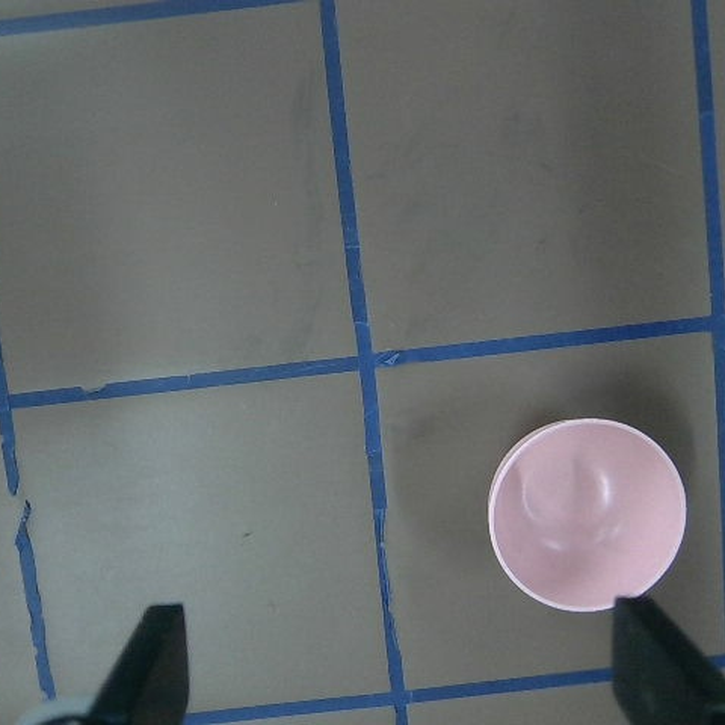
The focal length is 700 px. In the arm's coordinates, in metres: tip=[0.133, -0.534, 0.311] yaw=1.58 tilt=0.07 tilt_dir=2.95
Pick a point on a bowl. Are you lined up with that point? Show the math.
Bowl: at (586, 505)
Going straight down, the gripper lands at: (359, 434)
Gap right in the image ≈ 0.150 m
Gap up in the image ≈ -0.049 m
Image right, in the arm's axes = (cos(yaw), sin(yaw)) = (cos(1.58), sin(1.58)) = (-0.009, 1.000)
Image up, in the arm's axes = (-sin(yaw), cos(yaw)) = (-1.000, -0.009)
Move = gap right · image right + gap up · image up = 0.150 · (-0.009, 1.000) + (-0.049) · (-1.000, -0.009) = (0.048, 0.150) m
New position = tip + move = (0.133, -0.534) + (0.048, 0.150) = (0.181, -0.384) m
Length of the move = √(0.048² + 0.150²) = 0.157 m
Lined up (within 0.02 m)? 0.157 ≥ 0.02, so no
